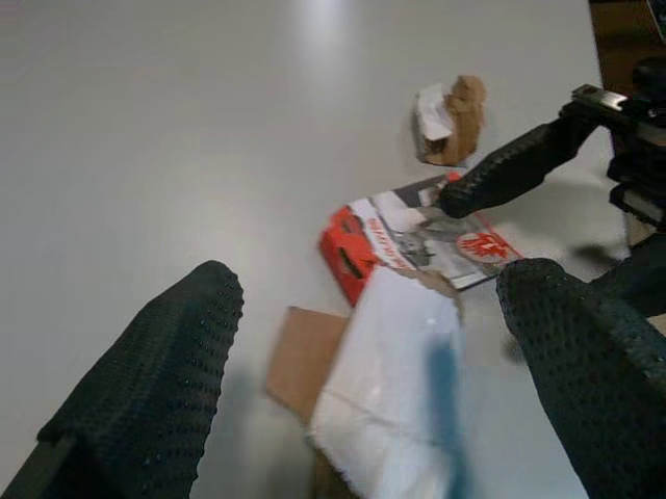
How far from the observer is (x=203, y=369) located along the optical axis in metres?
0.078

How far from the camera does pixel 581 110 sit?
187 millimetres

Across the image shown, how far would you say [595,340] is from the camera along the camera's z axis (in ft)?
0.229

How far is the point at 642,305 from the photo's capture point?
0.493ft

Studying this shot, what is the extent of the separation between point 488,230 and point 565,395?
0.171 metres

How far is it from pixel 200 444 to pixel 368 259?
151 millimetres

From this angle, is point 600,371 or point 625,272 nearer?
point 600,371

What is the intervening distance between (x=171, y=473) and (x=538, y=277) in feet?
0.256

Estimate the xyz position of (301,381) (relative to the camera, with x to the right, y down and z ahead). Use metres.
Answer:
(-0.015, 0.054, 0.177)

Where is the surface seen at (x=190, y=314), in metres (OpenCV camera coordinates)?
(-0.026, 0.011, 0.075)

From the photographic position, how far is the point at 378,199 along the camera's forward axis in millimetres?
249

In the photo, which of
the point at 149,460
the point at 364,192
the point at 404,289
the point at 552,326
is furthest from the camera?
the point at 364,192

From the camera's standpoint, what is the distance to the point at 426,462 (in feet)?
0.497

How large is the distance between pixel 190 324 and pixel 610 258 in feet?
0.769

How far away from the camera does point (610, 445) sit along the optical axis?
6.7 centimetres

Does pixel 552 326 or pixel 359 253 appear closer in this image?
pixel 552 326

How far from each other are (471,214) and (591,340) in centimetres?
18.0

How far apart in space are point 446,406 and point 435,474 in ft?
0.080

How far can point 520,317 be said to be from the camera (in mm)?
94

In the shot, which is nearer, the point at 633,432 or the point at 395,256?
the point at 633,432

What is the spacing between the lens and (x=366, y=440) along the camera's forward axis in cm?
15.4

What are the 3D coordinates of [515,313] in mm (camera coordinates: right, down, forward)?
(41, 14, 97)

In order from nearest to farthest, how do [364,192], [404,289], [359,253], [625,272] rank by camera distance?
[625,272] < [404,289] < [359,253] < [364,192]
